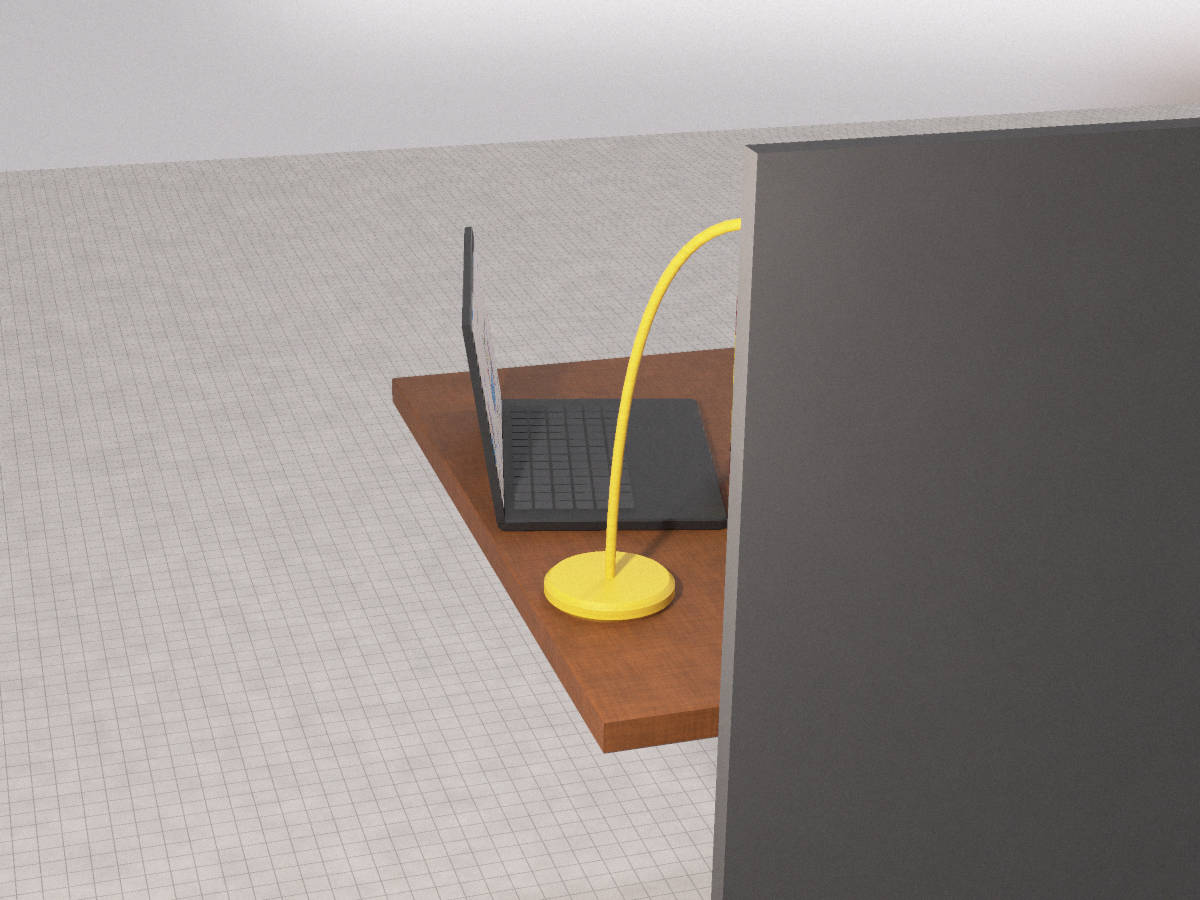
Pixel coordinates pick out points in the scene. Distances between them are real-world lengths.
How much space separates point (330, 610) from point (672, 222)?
2.445m

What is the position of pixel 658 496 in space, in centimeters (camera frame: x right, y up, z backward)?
(5.5, -4.4, -190.9)

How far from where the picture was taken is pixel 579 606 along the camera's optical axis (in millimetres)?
1691

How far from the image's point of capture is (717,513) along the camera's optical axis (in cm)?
187.5

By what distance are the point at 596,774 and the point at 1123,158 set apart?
1.861 metres

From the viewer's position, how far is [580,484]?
193.3cm

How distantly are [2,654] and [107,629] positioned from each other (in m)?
0.170

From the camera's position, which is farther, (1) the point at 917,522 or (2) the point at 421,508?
(2) the point at 421,508

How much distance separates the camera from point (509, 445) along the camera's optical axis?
2020 mm

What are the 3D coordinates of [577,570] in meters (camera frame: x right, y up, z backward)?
(-0.019, -0.103, -1.745)

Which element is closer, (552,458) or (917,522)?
(917,522)

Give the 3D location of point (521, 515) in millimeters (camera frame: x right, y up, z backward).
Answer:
(-72, -60, -1864)

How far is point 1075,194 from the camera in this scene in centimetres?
116.9

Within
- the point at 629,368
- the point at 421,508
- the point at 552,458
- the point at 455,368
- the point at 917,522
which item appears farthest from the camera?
the point at 455,368

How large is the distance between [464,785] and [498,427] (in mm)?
1019

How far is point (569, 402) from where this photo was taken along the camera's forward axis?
213.4 centimetres

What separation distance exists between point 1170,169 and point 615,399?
1.018 metres

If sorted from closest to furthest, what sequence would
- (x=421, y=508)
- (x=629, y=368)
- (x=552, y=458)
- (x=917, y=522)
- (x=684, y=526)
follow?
(x=917, y=522)
(x=629, y=368)
(x=684, y=526)
(x=552, y=458)
(x=421, y=508)

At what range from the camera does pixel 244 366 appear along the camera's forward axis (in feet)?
14.539

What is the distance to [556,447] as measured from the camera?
2.015 m

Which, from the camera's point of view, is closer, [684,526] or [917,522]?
[917,522]

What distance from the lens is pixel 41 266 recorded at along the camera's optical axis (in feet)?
16.662

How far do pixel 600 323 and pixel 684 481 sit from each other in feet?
9.242
